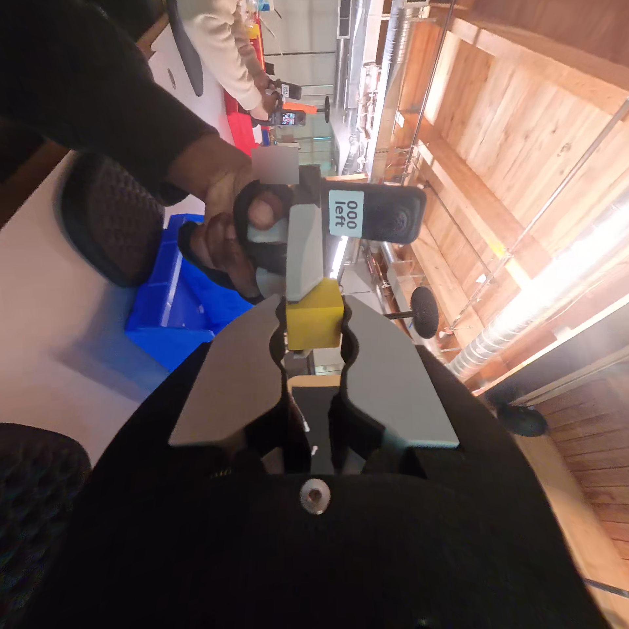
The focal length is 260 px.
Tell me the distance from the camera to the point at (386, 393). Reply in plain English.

From where the picture was taken, the point at (386, 393) is about 0.08 m away.

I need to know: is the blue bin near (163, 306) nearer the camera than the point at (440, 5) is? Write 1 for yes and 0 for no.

1

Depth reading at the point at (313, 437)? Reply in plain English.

The distance between the lens and the point at (313, 437) is 0.68 m.

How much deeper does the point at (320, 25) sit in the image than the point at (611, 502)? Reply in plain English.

The range offset of the point at (320, 25) beyond the point at (611, 502) is 2.42 m.

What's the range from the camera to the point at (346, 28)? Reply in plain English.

The estimated depth of the point at (346, 28) from the camera is 4.82 m.

